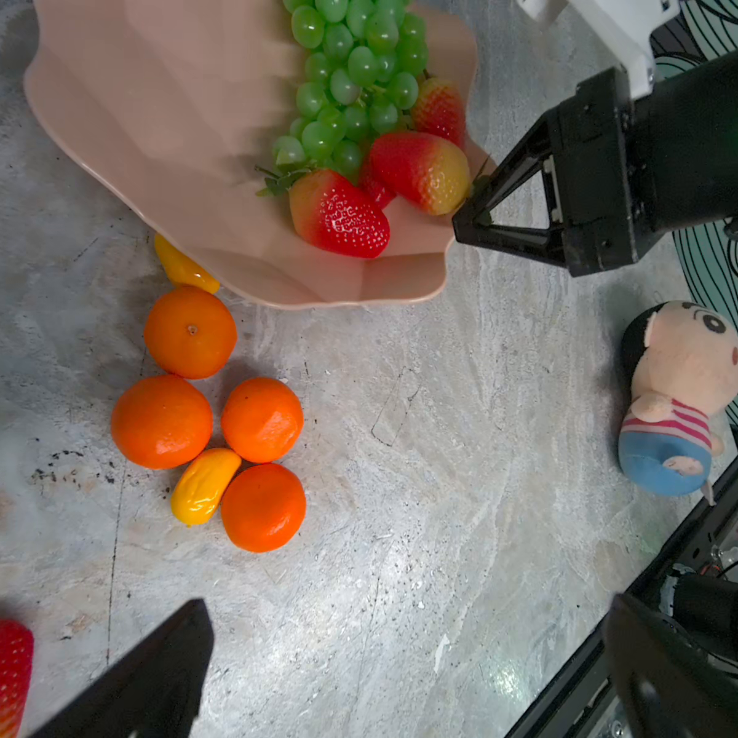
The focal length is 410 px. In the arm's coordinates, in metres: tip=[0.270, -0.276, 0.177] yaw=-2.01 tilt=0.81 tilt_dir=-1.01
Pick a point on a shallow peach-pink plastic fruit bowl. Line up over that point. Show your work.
Shallow peach-pink plastic fruit bowl: at (161, 126)
Spot straight below the gripper: (274, 533)
Gap right in the image ≈ -0.067 m
Gap up in the image ≈ 0.195 m
Image right, in the arm's axes = (cos(yaw), sin(yaw)) = (cos(-2.01), sin(-2.01)) = (-0.425, -0.905)
Image up, in the arm's axes = (-sin(yaw), cos(yaw)) = (0.905, -0.425)
Move = gap right × image right + gap up × image up = -0.067 × (-0.425, -0.905) + 0.195 × (0.905, -0.425) = (0.205, -0.022) m
Target = tip + move = (0.270, -0.276) + (0.205, -0.022) = (0.475, -0.298) m
Distance to move = √(0.205² + (-0.022)²) = 0.206 m
Lined up to begin with (within 0.02 m)? 0.206 ≥ 0.02, so no
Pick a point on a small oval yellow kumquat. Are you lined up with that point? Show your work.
Small oval yellow kumquat: at (203, 486)
Spot straight below the gripper: (274, 533)
Gap right in the image ≈ -0.033 m
Gap up in the image ≈ 0.022 m
Image right, in the arm's axes = (cos(yaw), sin(yaw)) = (cos(-2.01), sin(-2.01)) = (-0.425, -0.905)
Image up, in the arm's axes = (-sin(yaw), cos(yaw)) = (0.905, -0.425)
Move = gap right × image right + gap up × image up = -0.033 × (-0.425, -0.905) + 0.022 × (0.905, -0.425) = (0.034, 0.021) m
Target = tip + move = (0.270, -0.276) + (0.034, 0.021) = (0.304, -0.255) m
Distance to move = √(0.034² + 0.021²) = 0.040 m
Lined up (within 0.02 m)? 0.040 ≥ 0.02, so no
